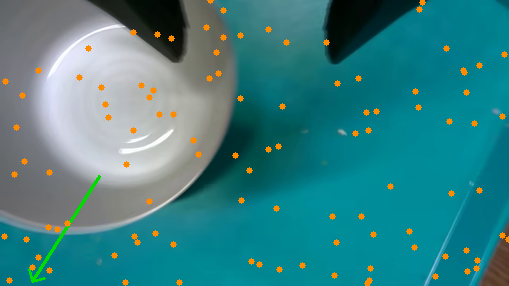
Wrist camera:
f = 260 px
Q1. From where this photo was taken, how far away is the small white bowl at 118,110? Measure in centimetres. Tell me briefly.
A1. Roughly 14.0 cm from the viewpoint.

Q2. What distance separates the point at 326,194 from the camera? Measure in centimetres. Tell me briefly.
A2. Its depth is about 15.6 cm.

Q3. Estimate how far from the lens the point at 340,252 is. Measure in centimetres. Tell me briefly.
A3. Looks like 15.6 cm.

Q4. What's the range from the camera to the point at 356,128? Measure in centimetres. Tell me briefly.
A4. Somewhere near 16.0 cm.

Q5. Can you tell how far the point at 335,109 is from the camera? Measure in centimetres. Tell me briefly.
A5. 15.9 cm or so.

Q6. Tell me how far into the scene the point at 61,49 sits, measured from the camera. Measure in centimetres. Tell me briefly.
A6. Estimated at 13.7 cm.

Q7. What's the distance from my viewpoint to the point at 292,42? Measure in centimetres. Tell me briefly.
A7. 15.7 cm.

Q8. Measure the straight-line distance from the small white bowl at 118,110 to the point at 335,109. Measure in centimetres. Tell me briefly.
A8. I'd say 12.5 cm.

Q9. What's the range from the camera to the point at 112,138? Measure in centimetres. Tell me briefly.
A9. Estimated at 13.8 cm.

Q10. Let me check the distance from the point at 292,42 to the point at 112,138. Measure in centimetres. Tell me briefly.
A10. About 11.7 cm apart.

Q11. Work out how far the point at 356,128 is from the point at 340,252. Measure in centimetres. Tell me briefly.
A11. About 7.6 cm.

